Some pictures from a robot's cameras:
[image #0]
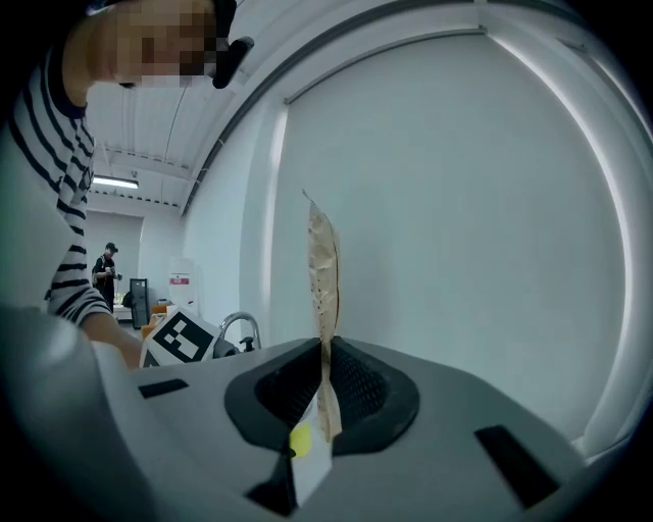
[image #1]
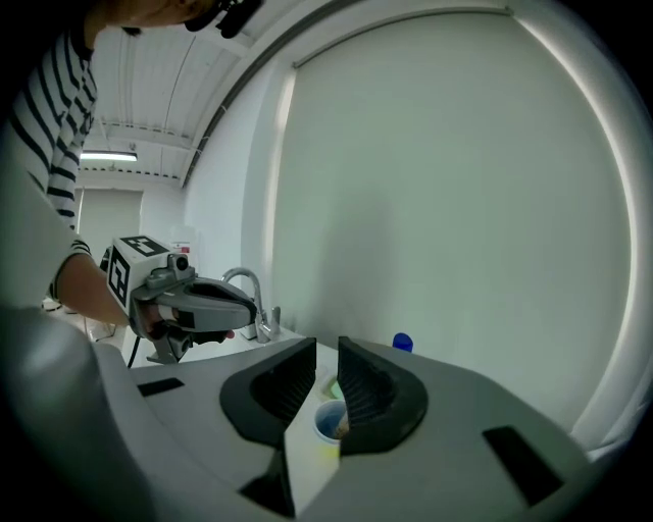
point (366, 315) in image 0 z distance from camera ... 0.47 m
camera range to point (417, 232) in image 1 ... 0.39 m
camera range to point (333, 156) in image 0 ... 0.61 m
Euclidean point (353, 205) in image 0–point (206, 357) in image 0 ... 0.56 m
